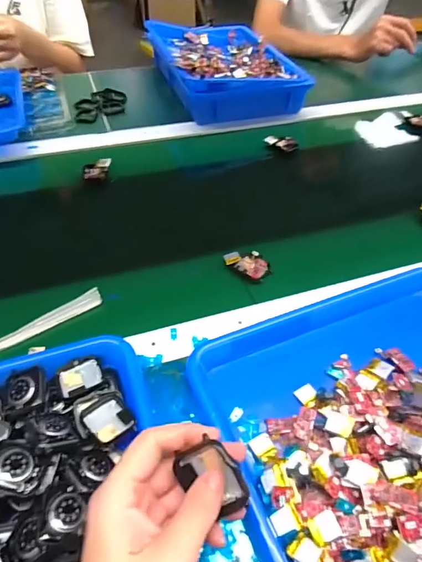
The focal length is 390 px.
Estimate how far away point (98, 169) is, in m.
0.617
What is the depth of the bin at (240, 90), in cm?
81.7
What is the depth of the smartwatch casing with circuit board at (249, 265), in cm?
49.9
